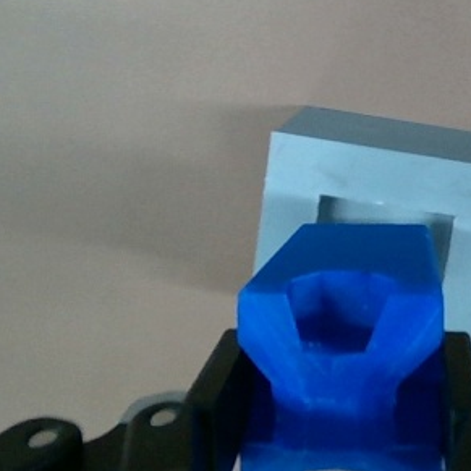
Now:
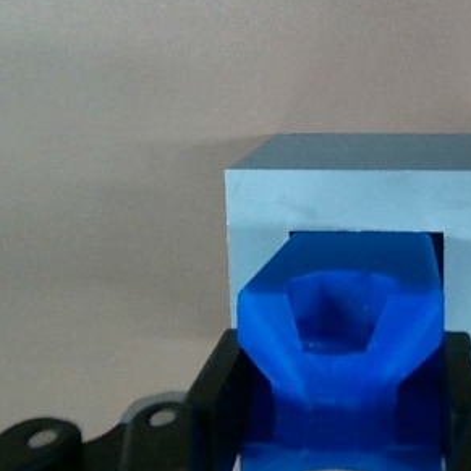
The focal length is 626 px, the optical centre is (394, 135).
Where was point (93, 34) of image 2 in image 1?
out of view
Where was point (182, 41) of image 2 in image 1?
[224, 4]
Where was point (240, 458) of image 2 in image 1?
on the gripper
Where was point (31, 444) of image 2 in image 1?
on the gripper
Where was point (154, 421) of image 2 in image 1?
on the gripper
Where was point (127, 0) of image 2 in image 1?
out of view
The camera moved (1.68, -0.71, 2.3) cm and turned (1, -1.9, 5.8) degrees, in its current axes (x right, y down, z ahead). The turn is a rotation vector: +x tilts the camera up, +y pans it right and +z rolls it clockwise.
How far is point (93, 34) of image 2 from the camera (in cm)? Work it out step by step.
In image 1: out of view, so can't triangulate
Depth by eye ≈ 26.4 cm
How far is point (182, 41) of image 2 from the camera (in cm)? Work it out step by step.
In image 1: (224, 4)
Lens distortion: small
Without the rotation = (224, 4) rotated by (-1, 1.9, -5.8) degrees = (235, 33)
Disparity in x = 235 - 182 = 53 px
Pixels from centre = 235 - 394 = -159 px
Depth = (focal length · move right - pixels from centre · move ahead) / disparity = (626 · 1.68 - (-159) · 2.3) / 53 = (1051.68 - (-365.7)) / 53 = 1417.38 / 53 = 26.7 cm
